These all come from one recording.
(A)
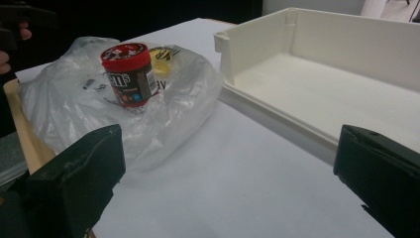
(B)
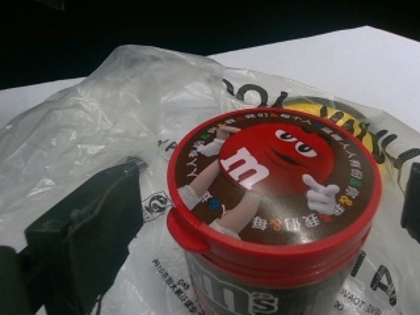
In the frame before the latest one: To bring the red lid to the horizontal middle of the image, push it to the right.
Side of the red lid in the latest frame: right.
